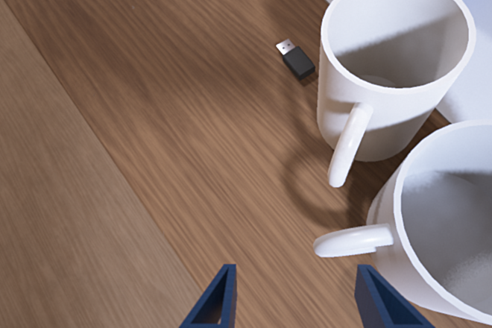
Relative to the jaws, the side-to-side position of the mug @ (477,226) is 13 centimetres right.
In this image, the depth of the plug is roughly 27 centimetres.
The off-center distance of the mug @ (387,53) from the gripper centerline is 8 centimetres right.
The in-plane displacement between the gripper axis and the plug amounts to 2 centimetres right and 4 centimetres up.
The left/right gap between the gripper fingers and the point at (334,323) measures 3 centimetres right.
